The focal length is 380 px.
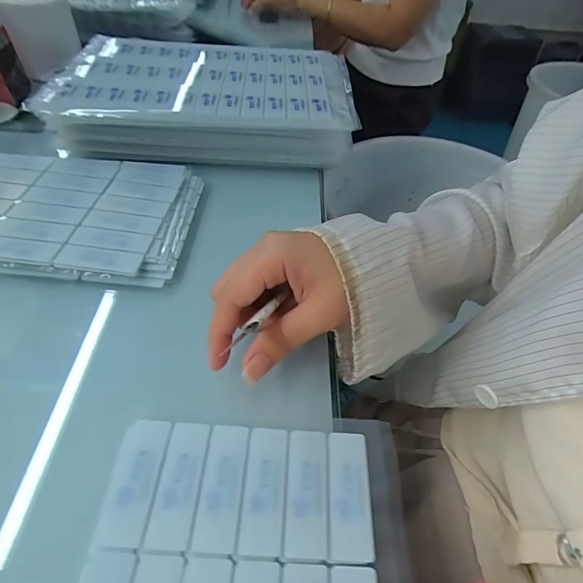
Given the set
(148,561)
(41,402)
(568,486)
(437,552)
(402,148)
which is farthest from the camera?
(41,402)

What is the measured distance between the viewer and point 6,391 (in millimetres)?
1120

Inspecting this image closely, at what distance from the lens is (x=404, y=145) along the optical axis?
35.74 inches

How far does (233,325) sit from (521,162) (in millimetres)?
226

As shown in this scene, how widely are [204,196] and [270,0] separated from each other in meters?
0.632

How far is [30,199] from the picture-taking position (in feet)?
1.072

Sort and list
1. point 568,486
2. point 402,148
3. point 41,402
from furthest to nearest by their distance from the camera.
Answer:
point 41,402
point 402,148
point 568,486

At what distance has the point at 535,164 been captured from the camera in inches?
10.05

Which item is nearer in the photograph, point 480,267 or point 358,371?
point 358,371

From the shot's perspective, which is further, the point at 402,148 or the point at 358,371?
the point at 402,148

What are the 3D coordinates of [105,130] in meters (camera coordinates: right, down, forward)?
(-0.178, -0.155, 0.369)

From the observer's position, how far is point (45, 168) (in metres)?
0.357

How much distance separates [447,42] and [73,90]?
0.815 meters

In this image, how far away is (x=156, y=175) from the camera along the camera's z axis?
36.2 centimetres

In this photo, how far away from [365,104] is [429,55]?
16.8cm

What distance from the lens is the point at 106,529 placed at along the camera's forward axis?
0.184m

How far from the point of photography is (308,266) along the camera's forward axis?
0.720 ft

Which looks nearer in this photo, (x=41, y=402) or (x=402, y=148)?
(x=402, y=148)

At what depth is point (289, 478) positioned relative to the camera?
0.672ft

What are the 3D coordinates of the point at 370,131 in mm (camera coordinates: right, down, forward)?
(181, -368, 873)

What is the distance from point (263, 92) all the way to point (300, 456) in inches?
13.67

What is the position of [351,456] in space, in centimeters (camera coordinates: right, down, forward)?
(3.3, 9.1, 21.3)

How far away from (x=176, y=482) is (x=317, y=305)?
11.9cm
